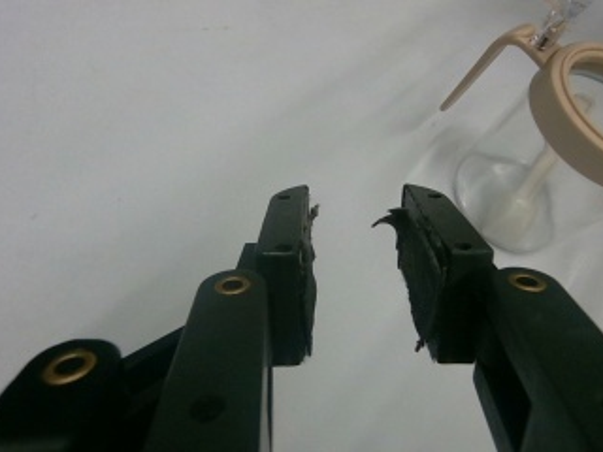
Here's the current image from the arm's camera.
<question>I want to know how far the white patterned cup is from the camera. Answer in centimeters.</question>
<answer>no white patterned cup visible</answer>
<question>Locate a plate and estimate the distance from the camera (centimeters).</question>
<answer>not in this picture</answer>
<question>what depth is pixel (230, 213) at
Answer in centimeters.</question>
<answer>22</answer>
<question>Where along the depth axis is the beige lever, counting from the camera in centimeters?</question>
<answer>22</answer>
